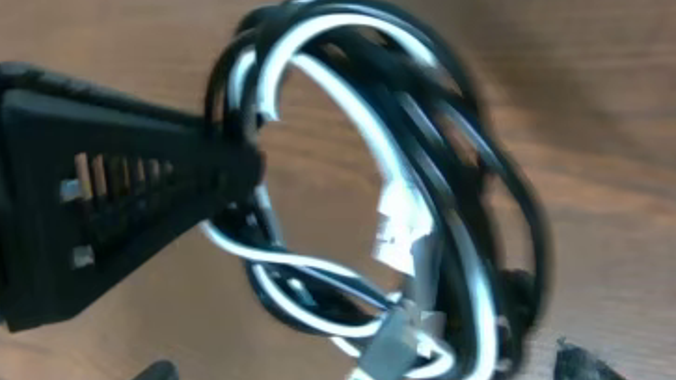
How far off is the point at (103, 49) from the point at (73, 276), in millimetres? Roughly is fine.
480 mm.
Give me the range from the camera to the point at (332, 287). (Unit: millimetres) Roughly is fine.
201 mm.
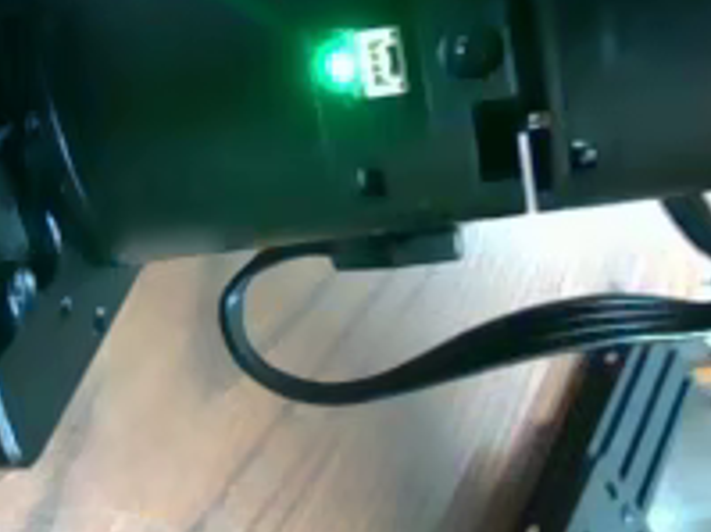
How far off is the point at (584, 358) from the point at (380, 112), in millimetres? Roughly is fine.
483 mm.
Give me the range from the camera to the point at (76, 473). (Unit: millimetres) Roughly is fine.
355 mm.
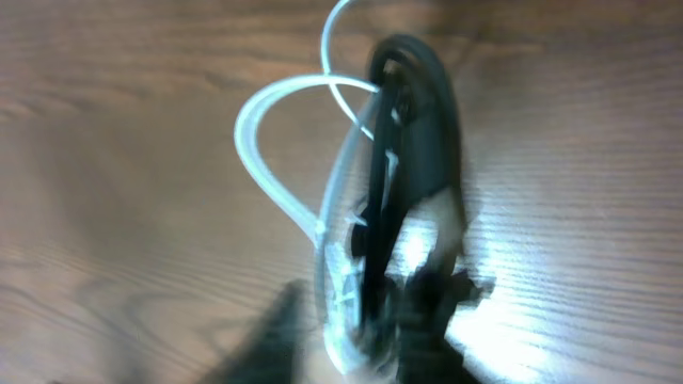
How far off is the point at (97, 329) from the point at (107, 128), in millimetres? Roughly is fine.
261 mm.
Give me the range from the camera to the point at (582, 56). (Unit: millimetres) Roughly is fine.
157 mm.
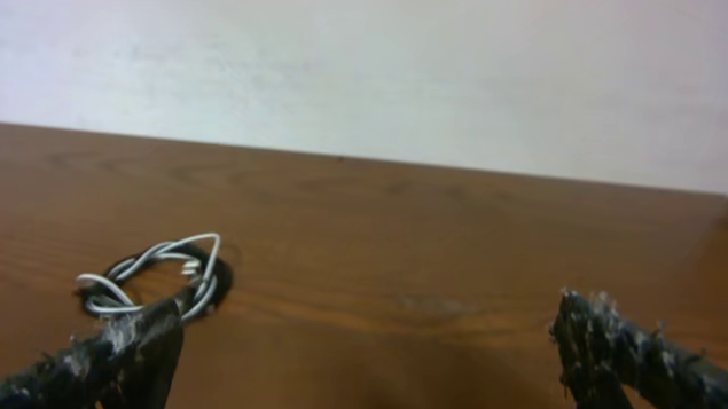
How far off is the point at (150, 353) from the point at (579, 212), in millimetres? Roughly is fine.
590 mm.
Give me the range from the camera to the point at (603, 117). (Unit: millimetres) Roughly is fine.
568 mm.
